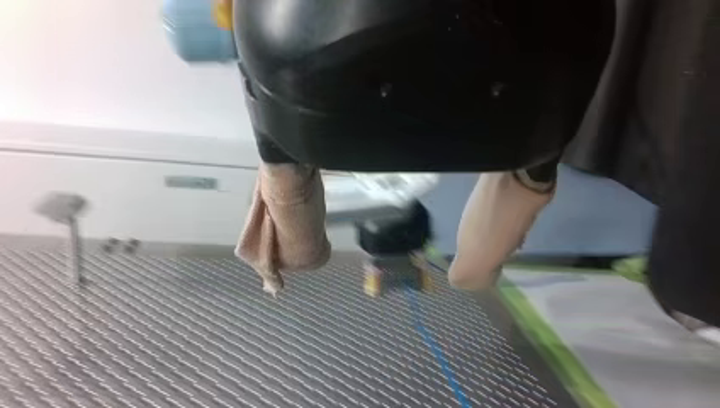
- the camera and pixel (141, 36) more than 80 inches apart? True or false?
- false
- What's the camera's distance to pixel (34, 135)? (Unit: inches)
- 47.6 inches
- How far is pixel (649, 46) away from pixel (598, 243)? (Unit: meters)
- 0.529 meters
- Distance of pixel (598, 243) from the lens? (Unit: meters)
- 0.957 meters
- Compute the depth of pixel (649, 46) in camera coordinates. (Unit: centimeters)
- 117.0 centimeters
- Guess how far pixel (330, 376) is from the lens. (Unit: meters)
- 0.513 meters
